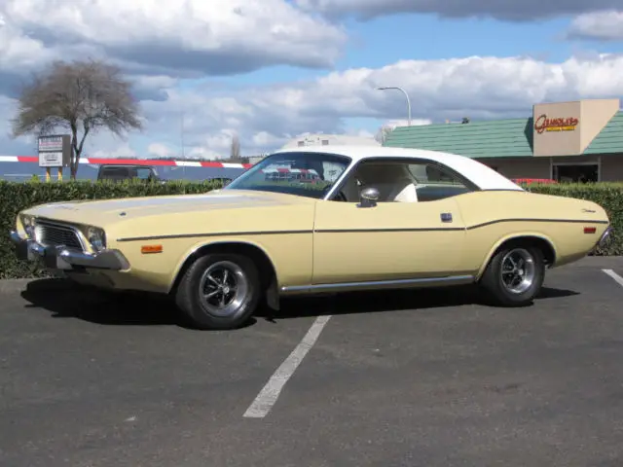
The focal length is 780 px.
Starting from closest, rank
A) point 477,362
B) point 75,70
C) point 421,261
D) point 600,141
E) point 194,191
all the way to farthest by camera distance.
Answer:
point 477,362, point 421,261, point 194,191, point 600,141, point 75,70

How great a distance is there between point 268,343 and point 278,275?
67cm

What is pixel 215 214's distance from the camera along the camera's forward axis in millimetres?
6305

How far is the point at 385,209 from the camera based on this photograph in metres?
7.00

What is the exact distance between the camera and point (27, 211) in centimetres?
709

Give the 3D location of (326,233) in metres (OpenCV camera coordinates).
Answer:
(0.13, 0.00, 6.66)

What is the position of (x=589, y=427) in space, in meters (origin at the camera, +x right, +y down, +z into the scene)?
(1.52, 1.06, 4.29)

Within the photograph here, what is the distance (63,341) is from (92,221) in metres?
0.96

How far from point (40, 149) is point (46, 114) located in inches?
917

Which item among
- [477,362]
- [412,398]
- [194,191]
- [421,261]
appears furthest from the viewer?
[194,191]

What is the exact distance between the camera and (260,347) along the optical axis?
598 centimetres

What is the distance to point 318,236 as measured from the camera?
6.63m

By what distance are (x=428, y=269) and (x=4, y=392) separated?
3.88 m

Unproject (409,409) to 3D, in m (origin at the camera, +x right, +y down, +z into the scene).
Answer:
(0.57, 1.02, 4.56)

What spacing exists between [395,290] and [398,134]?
2793cm

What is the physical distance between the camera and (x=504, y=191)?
7824mm

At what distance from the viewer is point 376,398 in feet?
15.6

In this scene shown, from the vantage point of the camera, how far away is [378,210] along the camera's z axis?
6945mm

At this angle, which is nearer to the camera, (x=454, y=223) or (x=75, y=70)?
(x=454, y=223)

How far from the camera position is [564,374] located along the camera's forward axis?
5379 mm

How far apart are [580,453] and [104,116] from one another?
3887cm

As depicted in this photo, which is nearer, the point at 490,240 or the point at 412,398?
the point at 412,398
